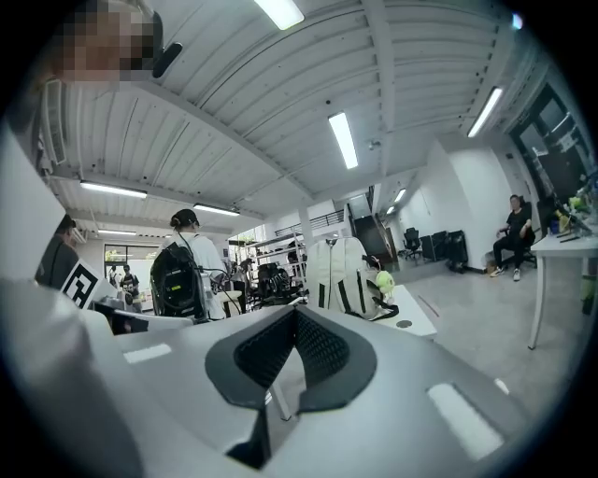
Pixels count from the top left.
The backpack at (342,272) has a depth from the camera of 0.606 metres.
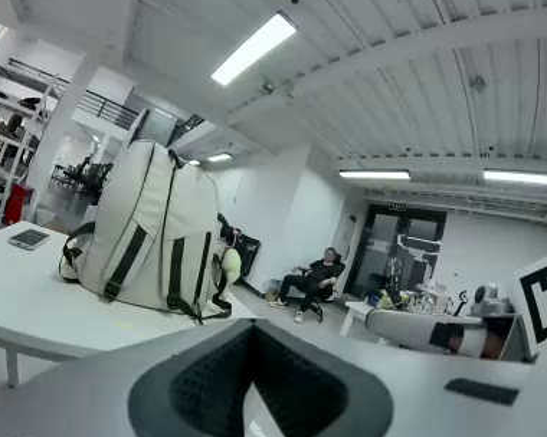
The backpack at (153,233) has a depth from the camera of 0.434 metres.
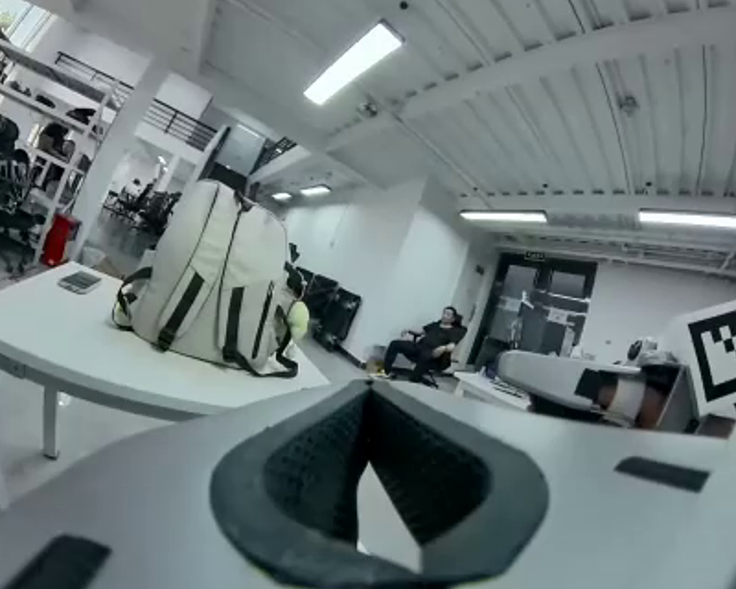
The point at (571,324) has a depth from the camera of 4.110 metres.
